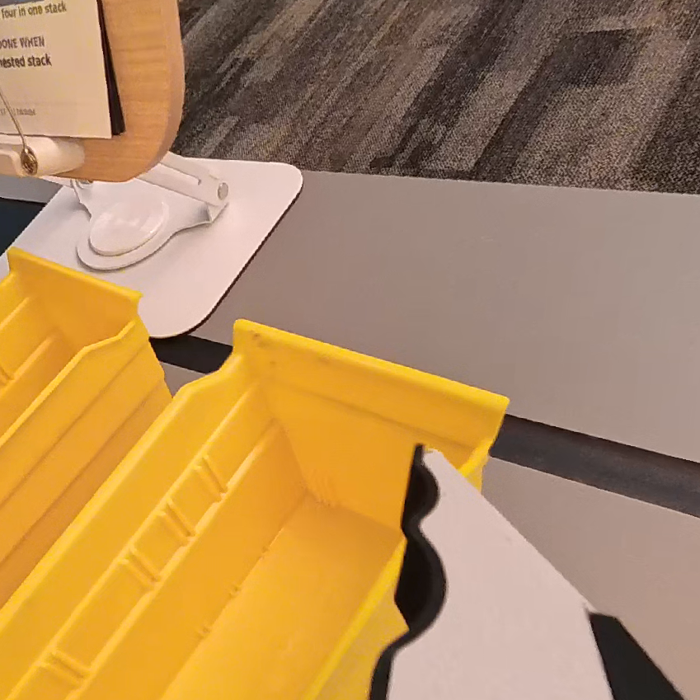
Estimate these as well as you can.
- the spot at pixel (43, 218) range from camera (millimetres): 542
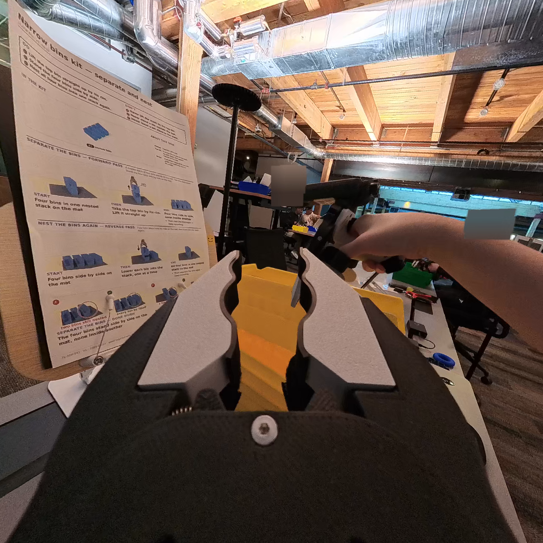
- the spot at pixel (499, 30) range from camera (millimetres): 1638
